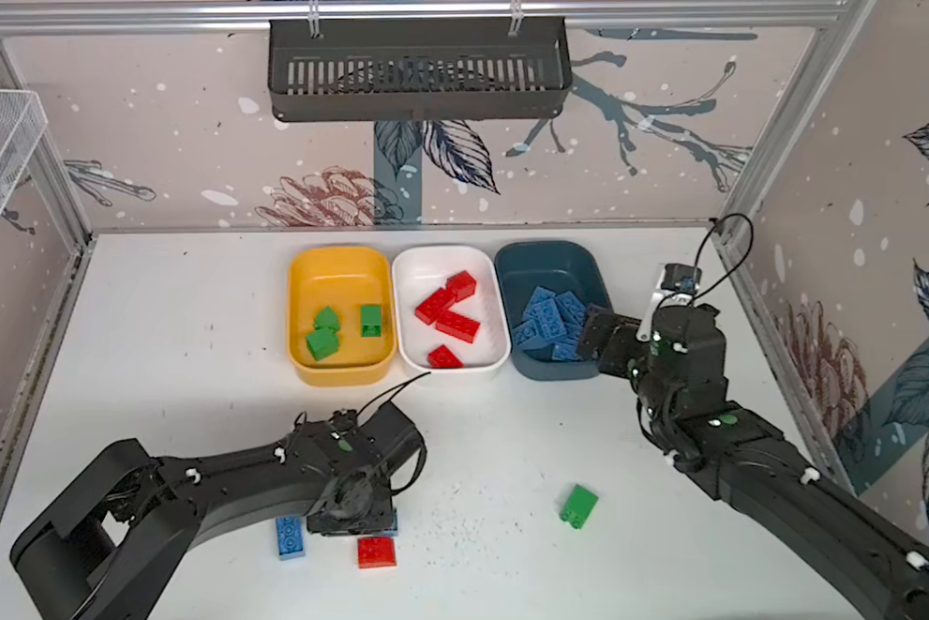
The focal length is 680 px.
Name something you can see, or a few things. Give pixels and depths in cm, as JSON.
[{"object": "red square lego", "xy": [461, 285], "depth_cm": 111.5}, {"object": "black hanging wire basket", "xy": [509, 77], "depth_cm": 107.8}]
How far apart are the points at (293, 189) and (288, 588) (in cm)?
66.6
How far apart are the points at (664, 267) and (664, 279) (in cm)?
1.3
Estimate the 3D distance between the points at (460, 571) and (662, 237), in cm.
71.0
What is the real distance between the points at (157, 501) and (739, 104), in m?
1.044
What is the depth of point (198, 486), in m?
0.504
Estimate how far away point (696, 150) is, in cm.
115.9
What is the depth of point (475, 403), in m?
0.999
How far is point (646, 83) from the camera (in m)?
1.070
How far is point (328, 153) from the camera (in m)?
1.165
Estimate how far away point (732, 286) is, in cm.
115.3
